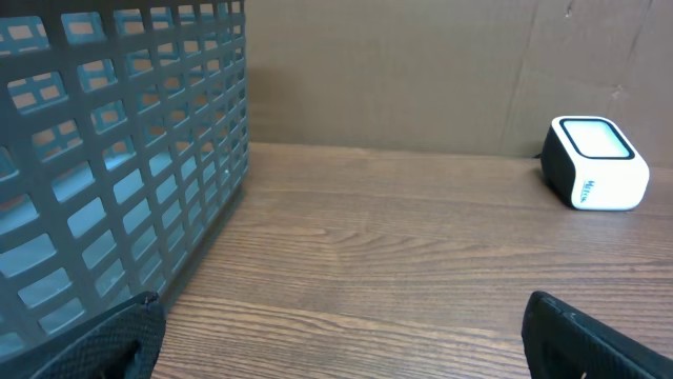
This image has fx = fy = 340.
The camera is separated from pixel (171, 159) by 26 centimeters.
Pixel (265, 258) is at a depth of 36 centimeters.
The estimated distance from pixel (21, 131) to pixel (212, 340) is 20 centimeters.
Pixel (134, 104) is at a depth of 21 centimeters.
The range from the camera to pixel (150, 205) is 24 centimeters.
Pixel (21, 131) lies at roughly 14 centimeters from the camera.
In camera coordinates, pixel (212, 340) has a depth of 28 centimeters.
